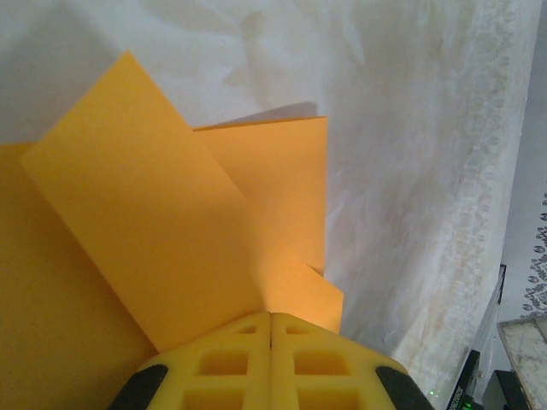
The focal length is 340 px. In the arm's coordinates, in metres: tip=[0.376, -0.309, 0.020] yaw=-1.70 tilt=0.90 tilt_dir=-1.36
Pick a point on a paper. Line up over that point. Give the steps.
Paper: pixel (181, 247)
Going straight down, the gripper lands at: (258, 324)
Error right in the picture: about -0.026 m
Error up in the picture: about 0.030 m
Picture right, in the arm's axes = (cos(yaw), sin(yaw)) = (cos(-1.70), sin(-1.70)) = (-0.129, -0.992)
Picture up, in the arm's axes = (-sin(yaw), cos(yaw)) = (0.992, -0.129)
Move = error right * picture right + error up * picture up = -0.026 * (-0.129, -0.992) + 0.030 * (0.992, -0.129) = (0.033, 0.022) m
Goal = tip + move = (0.376, -0.309) + (0.033, 0.022) = (0.409, -0.287) m
Length of the move = sqrt(0.033^2 + 0.022^2) = 0.040 m
Lined up already (within 0.02 m)? 0.040 >= 0.02, so no
